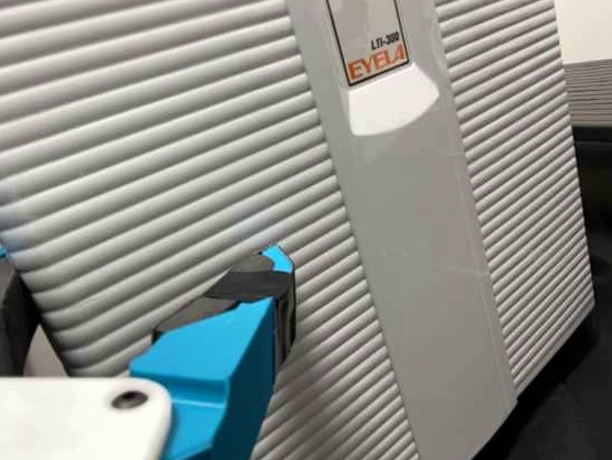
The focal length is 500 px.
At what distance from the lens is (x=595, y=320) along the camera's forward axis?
0.40 metres

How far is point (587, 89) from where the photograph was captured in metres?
0.47

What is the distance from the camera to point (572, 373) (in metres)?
0.37

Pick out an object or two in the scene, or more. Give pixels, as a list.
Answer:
- ribbed door (153, 141)

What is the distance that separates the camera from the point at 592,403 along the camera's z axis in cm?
34.3

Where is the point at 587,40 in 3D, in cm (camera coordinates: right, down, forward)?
(32.9, -22.1, 60.1)

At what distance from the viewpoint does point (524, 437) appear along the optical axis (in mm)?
333

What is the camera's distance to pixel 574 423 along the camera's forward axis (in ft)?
1.09

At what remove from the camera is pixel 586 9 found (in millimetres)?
587

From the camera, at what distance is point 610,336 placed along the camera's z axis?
38.8 centimetres

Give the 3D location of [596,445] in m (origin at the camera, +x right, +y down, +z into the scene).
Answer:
(0.175, 0.130, 0.315)
